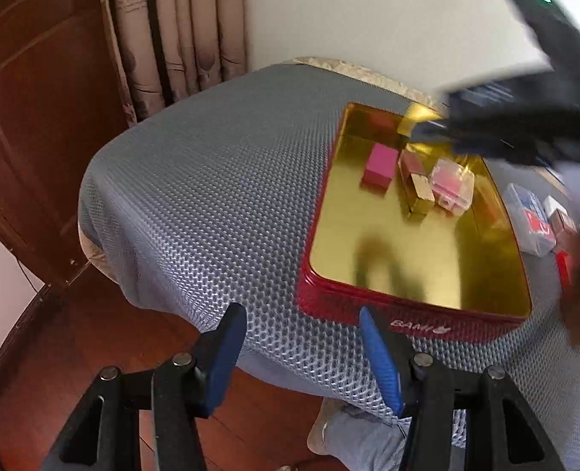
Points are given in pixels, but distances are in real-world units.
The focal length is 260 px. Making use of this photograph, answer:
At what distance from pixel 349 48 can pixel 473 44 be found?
0.323 meters

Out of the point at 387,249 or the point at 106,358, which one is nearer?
the point at 387,249

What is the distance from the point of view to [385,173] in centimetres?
27.3

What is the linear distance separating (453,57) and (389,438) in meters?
0.713

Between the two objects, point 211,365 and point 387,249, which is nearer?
point 211,365

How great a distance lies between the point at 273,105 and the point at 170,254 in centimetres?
29.0

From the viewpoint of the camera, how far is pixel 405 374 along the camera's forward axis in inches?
2.61

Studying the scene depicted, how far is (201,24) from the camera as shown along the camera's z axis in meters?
0.555

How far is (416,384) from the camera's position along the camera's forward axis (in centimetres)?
6.2

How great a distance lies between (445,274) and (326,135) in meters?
0.229

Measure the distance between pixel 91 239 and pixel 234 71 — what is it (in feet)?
2.225

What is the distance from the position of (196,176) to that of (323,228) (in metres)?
0.150

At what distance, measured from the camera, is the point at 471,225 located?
0.813ft

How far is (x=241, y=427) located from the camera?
0.582 m

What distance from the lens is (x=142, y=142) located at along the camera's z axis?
317 mm

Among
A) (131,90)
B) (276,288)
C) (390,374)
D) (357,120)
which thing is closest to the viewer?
(390,374)

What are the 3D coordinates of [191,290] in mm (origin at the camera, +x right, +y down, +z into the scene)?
(-86, 48, 213)

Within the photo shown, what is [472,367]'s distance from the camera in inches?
6.40

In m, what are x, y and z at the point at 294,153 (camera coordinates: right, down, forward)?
(0.005, -0.098, 0.302)

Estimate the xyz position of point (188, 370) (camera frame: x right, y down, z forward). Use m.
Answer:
(-0.033, 0.043, 0.071)

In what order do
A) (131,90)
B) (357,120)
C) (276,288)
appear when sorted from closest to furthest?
1. (276,288)
2. (357,120)
3. (131,90)

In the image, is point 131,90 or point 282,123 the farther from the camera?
point 131,90

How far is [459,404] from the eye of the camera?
0.055 m
